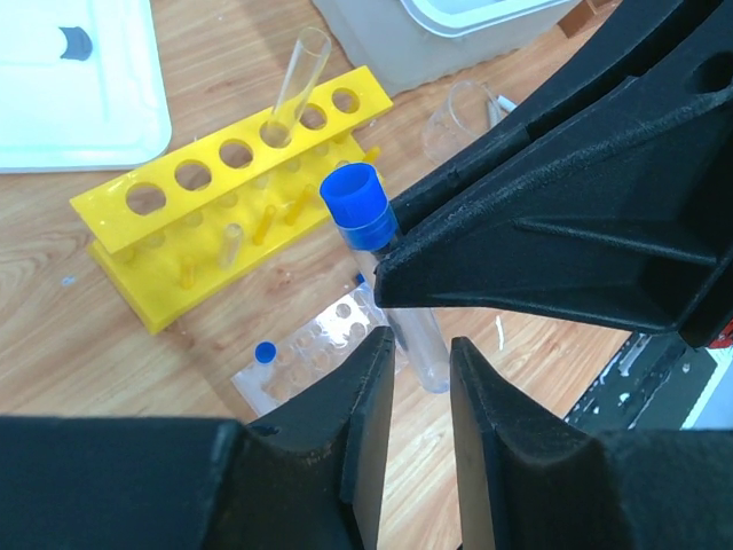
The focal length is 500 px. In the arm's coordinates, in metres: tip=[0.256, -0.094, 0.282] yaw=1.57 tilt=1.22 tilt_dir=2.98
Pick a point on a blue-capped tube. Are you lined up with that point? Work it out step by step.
Blue-capped tube: at (351, 191)
Where the gripper would land if it went straight down: (282, 399)
Error right in the image ~ -0.037 m (as if seen from straight overhead; perspective puts the point's pixel right of the landing spot)
Error up in the image ~ 0.019 m
Image right, in the arm's axes = (cos(yaw), sin(yaw)) = (cos(1.57), sin(1.57)) = (0.001, 1.000)
Image up, in the arm's axes = (-sin(yaw), cos(yaw)) = (-1.000, 0.001)
Move = error right * image right + error up * image up = -0.037 * (0.001, 1.000) + 0.019 * (-1.000, 0.001) = (-0.019, -0.037) m
New position = tip + move = (0.256, -0.094) + (-0.019, -0.037) = (0.237, -0.131) m
Distance to move = sqrt((-0.019)**2 + (-0.037)**2) = 0.042 m
Lined up (within 0.02 m)? 0.042 >= 0.02, so no
